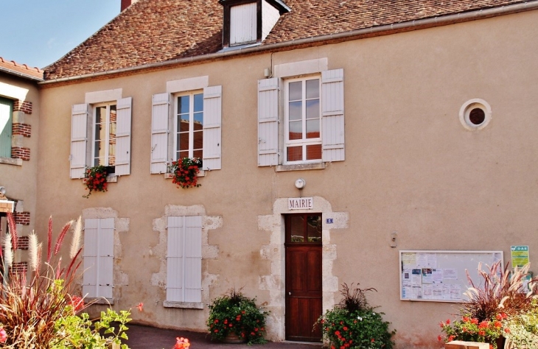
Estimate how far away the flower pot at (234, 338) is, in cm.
905.5
